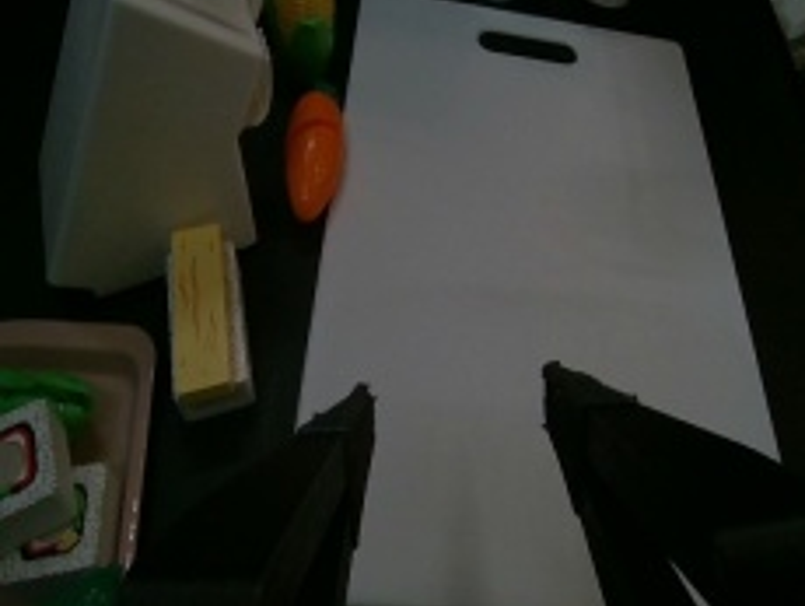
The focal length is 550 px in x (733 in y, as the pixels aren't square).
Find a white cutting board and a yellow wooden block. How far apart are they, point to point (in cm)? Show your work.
White cutting board: pixel (495, 215), depth ≈ 37.4 cm
Yellow wooden block: pixel (197, 271), depth ≈ 29.0 cm
Difference in the image plane ≈ 16.8 cm
Depth difference = 37.4 − 29.0 = 8.4 cm
Total distance = √(difference in the image plane² + depth difference²) = √(16.8² + 8.4²) = 18.8 cm
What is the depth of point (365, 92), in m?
0.407
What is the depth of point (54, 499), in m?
0.222
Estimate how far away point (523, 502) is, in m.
0.296
